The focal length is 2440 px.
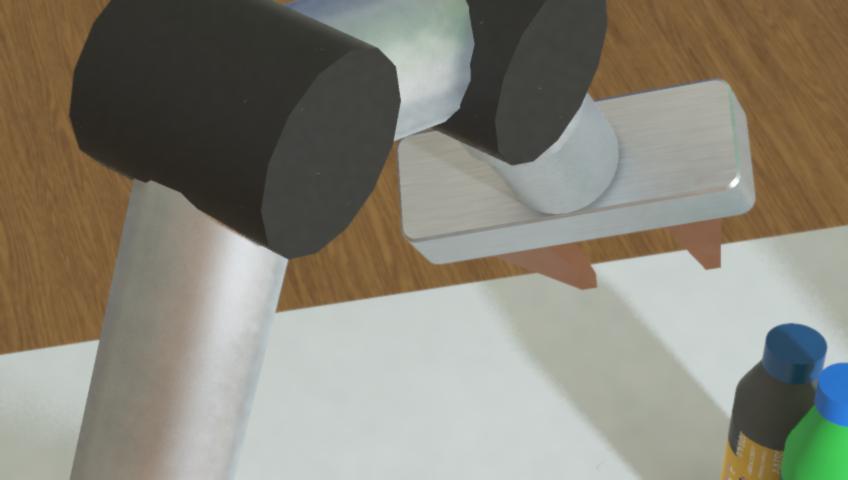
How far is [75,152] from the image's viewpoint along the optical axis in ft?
9.749

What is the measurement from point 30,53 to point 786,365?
209.3 cm

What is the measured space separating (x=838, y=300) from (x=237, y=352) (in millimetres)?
674

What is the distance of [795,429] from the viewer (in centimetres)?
114.8

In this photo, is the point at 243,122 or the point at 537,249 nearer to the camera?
the point at 243,122

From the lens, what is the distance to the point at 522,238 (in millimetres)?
1015

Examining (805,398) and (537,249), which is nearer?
(537,249)

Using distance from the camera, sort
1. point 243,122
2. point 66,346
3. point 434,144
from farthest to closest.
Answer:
point 66,346 > point 434,144 > point 243,122

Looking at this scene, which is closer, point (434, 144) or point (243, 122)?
point (243, 122)

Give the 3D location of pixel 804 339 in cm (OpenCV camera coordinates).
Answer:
(18.5, 4.8, 118.3)

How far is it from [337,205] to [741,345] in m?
0.622

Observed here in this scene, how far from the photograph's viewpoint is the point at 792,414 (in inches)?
46.55

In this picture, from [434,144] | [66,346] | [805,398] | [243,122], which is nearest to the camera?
[243,122]

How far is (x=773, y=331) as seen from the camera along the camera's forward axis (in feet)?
3.894

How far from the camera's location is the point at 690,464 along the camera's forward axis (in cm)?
128.4

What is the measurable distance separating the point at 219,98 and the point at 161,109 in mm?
21

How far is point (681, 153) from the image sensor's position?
985mm

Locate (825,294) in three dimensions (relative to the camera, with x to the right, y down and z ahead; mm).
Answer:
(230, 31, 1397)

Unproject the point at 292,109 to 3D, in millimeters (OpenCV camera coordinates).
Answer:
(-39, -39, 729)

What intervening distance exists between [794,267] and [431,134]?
449 millimetres

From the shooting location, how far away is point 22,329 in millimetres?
2717

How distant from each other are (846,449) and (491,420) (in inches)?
9.44

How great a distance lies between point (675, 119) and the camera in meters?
0.990
